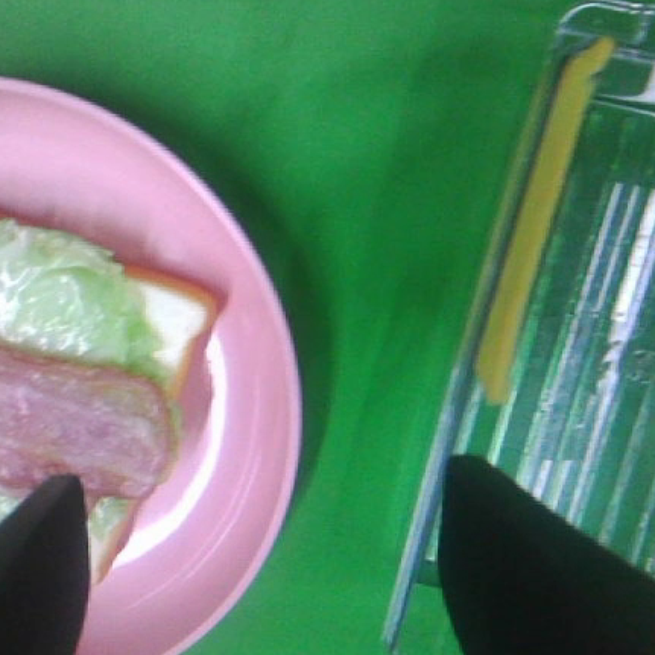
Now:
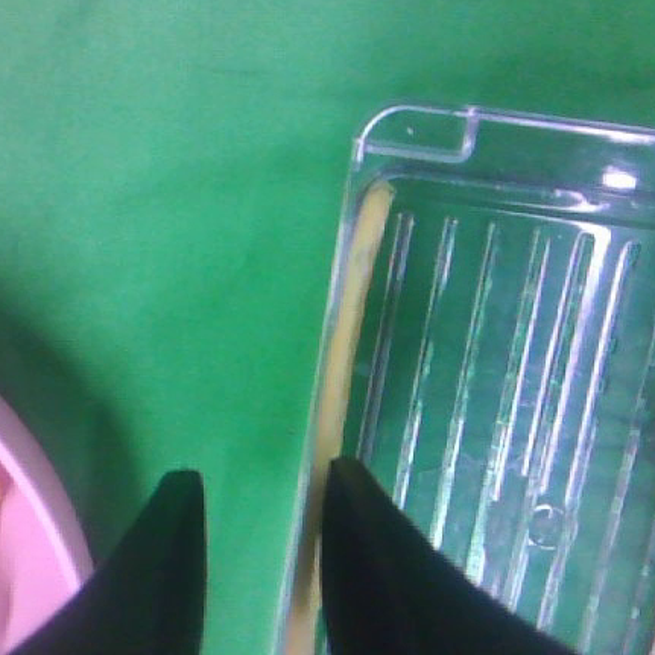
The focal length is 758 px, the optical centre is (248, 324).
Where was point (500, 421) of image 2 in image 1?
[616, 279]
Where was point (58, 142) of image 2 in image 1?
[290, 34]
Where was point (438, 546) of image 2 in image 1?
[555, 378]
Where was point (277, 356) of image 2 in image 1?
[443, 217]
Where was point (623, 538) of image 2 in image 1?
out of view
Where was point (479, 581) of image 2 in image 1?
[585, 408]
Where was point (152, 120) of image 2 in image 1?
[366, 21]
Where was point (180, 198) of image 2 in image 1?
[380, 85]
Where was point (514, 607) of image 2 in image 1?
[611, 428]
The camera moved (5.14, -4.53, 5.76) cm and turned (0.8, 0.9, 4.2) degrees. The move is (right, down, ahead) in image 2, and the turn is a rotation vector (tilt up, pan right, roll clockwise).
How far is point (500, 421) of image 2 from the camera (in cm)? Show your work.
Same point in image 1: (616, 279)
Lens distortion: small
Without the rotation = (616, 279) rotated by (-0.8, -0.9, -4.2) degrees = (597, 264)
Parallax in y = 264 - 421 = -157 px
Pixels from centre = 264 - 324 = -60 px
Depth = (focal length * move down - pixels from centre * move ahead) / parallax = (758 * (-4.53) - (-60) * 5.76) / (-157) = (-3433.74 - (-345.6)) / (-157) = -3088.14 / (-157) = 19.7 cm
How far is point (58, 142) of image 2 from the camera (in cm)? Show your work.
Same point in image 1: (290, 34)
Lens distortion: small
Without the rotation = (290, 34) rotated by (-0.8, -0.9, -4.2) degrees = (257, 44)
Parallax in x = 257 - 58 = 199 px
Pixels from centre = 257 - 248 = 9 px
Depth = (focal length * move right - pixels from centre * move ahead) / parallax = (758 * 5.14 - 9 * 5.76) / 199 = (3896.12 - 51.84) / 199 = 3844.28 / 199 = 19.3 cm
